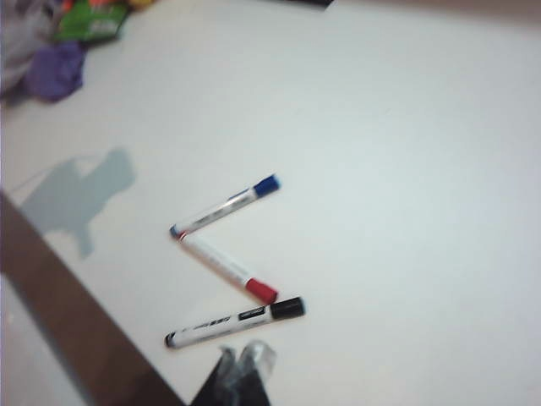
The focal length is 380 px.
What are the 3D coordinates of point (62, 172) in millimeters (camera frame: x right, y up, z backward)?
(-336, 46, -611)

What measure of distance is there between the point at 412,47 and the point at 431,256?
32.3cm

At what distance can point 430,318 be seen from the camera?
338mm

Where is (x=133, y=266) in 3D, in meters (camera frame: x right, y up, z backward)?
(-0.171, -0.078, -0.465)

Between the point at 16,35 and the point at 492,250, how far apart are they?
87.6 centimetres

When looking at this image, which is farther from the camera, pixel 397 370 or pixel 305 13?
pixel 305 13

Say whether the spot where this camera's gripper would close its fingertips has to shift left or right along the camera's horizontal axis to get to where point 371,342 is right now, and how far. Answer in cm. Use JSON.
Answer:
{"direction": "right", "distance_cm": 9.4}

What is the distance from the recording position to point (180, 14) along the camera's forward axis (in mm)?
796

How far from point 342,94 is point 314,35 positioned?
0.518ft

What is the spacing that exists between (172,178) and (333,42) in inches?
12.74

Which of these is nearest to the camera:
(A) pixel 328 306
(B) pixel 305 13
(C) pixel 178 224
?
(A) pixel 328 306

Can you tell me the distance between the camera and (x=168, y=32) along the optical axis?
2.523 ft

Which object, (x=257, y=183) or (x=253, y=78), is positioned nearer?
(x=257, y=183)

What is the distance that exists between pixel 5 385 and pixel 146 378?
0.600ft

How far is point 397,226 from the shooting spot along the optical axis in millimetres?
395

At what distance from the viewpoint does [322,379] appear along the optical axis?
1.105ft

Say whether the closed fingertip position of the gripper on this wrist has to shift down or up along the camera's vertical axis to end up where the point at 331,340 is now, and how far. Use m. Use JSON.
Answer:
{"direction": "down", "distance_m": 0.089}

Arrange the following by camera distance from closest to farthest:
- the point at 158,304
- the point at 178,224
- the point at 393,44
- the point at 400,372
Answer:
the point at 400,372
the point at 158,304
the point at 178,224
the point at 393,44

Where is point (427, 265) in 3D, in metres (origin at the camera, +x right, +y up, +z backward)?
(0.143, -0.060, -0.364)

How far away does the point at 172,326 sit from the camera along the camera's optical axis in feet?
1.333

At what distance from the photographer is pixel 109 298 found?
451mm

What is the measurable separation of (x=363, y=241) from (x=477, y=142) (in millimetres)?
170

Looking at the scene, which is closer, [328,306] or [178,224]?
[328,306]

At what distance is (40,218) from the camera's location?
56.4 centimetres

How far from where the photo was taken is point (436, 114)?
462 mm

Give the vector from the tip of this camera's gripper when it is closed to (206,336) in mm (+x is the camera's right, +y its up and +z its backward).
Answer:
(-60, -98, -291)

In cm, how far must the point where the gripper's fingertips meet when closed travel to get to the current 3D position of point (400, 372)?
27.4
